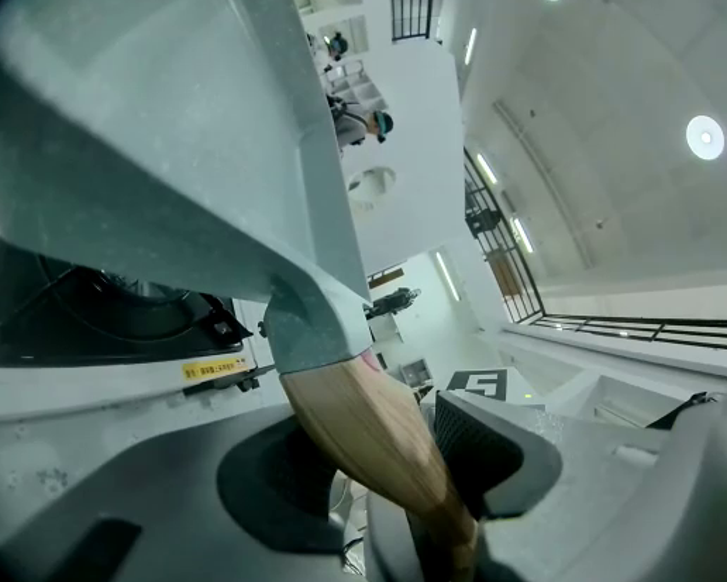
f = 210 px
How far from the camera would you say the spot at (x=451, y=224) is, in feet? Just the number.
8.1

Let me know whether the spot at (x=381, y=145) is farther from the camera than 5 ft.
yes

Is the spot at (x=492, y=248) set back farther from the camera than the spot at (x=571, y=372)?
yes

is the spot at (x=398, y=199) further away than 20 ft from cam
no

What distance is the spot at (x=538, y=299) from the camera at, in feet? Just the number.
11.5

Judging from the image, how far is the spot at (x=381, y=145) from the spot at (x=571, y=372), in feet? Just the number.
11.9

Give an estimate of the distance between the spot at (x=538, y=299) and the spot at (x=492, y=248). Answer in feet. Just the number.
4.8

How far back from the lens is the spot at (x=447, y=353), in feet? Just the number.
16.0

